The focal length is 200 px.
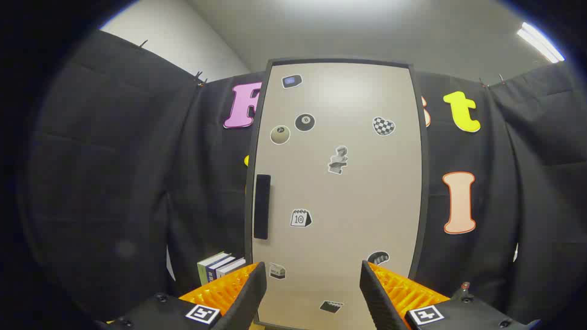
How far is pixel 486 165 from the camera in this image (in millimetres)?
618

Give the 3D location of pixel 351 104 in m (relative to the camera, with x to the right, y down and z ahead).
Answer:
(0.119, -0.153, 0.396)

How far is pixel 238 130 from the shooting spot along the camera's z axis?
0.990 metres

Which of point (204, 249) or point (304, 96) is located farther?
point (204, 249)

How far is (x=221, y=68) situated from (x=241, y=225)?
2.132 m

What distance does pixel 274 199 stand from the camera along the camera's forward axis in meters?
0.402

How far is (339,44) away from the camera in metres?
1.987

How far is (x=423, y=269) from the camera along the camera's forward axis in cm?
61.2

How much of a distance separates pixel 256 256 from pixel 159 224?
80.4 cm

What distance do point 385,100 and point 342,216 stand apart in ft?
0.971

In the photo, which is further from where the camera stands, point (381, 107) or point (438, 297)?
point (381, 107)

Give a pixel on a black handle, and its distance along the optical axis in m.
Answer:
(262, 206), 0.395 m

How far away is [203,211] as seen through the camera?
0.901 m

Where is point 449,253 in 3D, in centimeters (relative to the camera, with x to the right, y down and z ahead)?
(67.9, 43.4, 58.9)

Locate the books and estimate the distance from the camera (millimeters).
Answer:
(218, 264), 565 millimeters

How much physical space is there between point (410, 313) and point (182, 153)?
3.970ft

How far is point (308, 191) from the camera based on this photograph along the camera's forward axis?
15.20 inches

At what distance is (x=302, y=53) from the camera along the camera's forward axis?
227.0 cm

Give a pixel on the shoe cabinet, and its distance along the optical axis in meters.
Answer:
(344, 204), 0.363 meters
